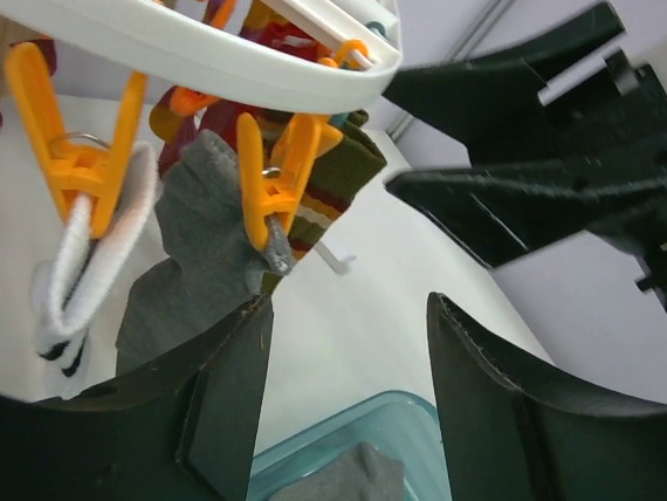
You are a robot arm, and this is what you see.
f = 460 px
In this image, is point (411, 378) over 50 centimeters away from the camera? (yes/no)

yes

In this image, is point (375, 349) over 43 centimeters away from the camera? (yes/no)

yes

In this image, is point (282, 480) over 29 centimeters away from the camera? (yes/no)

yes

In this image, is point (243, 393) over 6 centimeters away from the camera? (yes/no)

yes

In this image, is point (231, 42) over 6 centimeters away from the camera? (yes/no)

yes

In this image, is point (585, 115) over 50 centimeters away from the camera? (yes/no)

no

